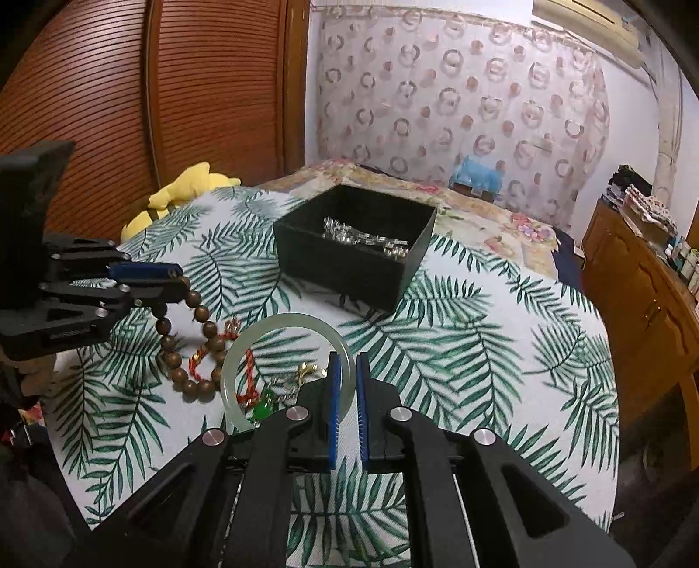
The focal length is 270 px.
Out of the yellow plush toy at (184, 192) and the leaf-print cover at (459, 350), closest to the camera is the leaf-print cover.
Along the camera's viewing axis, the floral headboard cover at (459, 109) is 147.1 cm out.
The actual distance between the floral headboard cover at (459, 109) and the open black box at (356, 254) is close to 197.0 cm.
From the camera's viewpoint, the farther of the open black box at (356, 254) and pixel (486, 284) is pixel (486, 284).
